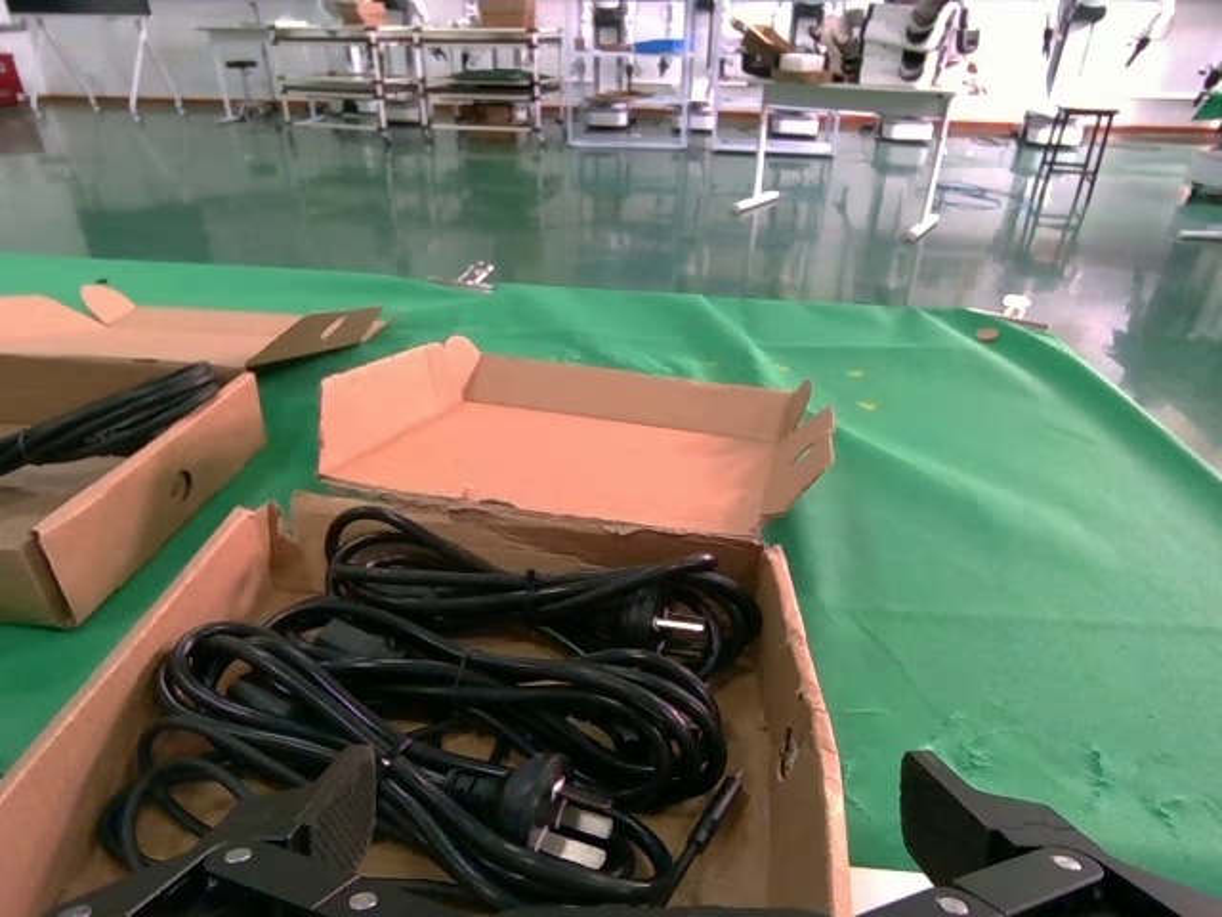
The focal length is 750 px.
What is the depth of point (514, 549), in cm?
35.5
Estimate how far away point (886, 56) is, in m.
2.747
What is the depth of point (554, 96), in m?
4.785
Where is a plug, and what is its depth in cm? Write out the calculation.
Location: (531, 807)
Edge pixels: (454, 771), (612, 824)
Span in pixels = √((612 - 454)² + (824 - 771)²) = 167 px
Actual span ≈ 5.6 cm
Depth = focal length · actual span / span in pixels = 750 · 5.6 / 167 = 25.1 cm
